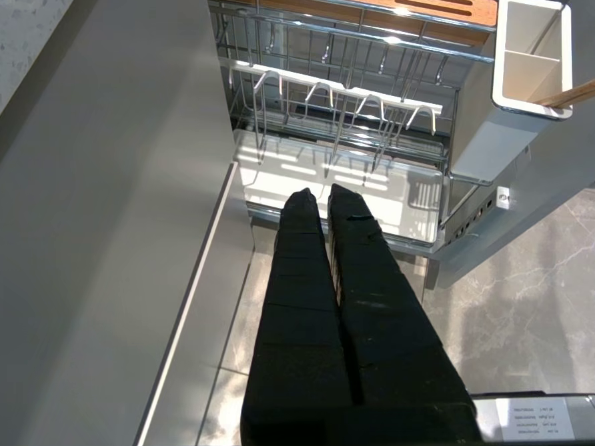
Q1. Does this frame include the caddy? Return JSON.
A1. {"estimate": true}

